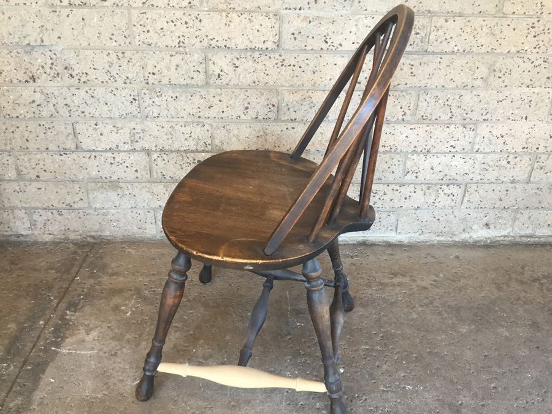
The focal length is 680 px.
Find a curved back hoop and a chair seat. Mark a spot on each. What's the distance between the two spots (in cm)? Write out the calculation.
Curved back hoop: at (355, 127), depth ≈ 121.5 cm
Chair seat: at (251, 211), depth ≈ 142.4 cm
Offset across the image ≈ 24.5 cm
Depth offset = 142.4 - 121.5 = 20.9 cm
Straight-line distance = √(offset across the image² + depth offset²) = √(24.5² + 20.9²) = 32.2 cm
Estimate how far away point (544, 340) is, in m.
1.717
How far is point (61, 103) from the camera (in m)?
1.864
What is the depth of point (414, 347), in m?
1.686
